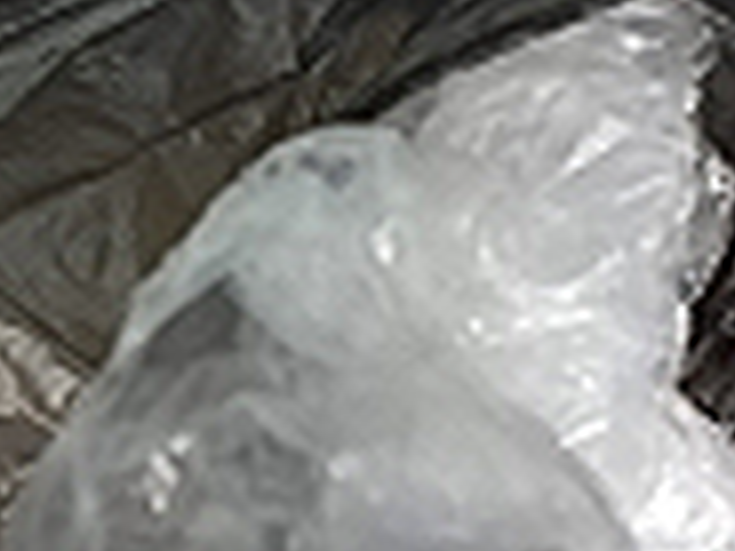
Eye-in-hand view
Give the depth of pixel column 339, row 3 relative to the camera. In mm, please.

About 146 mm

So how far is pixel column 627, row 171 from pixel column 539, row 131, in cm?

About 1.8 cm

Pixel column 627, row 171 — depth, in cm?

About 13.8 cm

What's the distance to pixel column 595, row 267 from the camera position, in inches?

About 5.2 in

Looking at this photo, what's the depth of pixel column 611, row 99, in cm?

About 14.1 cm

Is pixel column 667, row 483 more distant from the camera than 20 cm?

Nope

